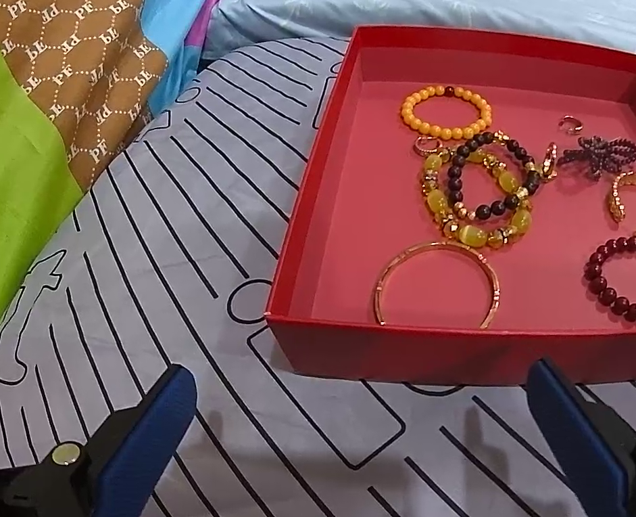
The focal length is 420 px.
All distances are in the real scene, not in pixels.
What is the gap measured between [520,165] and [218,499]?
241 millimetres

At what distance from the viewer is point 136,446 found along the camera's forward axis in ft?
0.249

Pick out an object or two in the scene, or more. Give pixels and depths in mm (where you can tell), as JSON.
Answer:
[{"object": "red tray", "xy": [526, 348], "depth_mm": 122}, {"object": "dark beaded bow", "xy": [599, 155], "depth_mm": 213}, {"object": "thin gold bangle", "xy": [435, 283]}]

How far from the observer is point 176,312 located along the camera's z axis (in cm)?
20.1

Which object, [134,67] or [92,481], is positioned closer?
[92,481]

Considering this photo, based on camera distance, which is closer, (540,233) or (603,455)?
(603,455)

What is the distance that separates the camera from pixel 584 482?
2.56 inches

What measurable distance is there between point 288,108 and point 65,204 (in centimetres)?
18.6

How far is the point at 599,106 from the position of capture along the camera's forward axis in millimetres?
259

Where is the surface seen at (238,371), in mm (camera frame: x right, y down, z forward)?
(-36, 50, 178)

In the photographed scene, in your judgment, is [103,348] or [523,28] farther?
[523,28]

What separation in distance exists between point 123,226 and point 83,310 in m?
0.062

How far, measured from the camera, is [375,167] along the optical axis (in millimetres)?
243

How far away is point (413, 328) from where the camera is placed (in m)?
0.123

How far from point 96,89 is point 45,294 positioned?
0.163m

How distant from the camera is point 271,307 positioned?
136 millimetres

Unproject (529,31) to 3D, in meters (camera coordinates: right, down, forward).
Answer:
(0.194, -0.213, 0.310)

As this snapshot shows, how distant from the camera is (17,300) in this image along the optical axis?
22.4cm
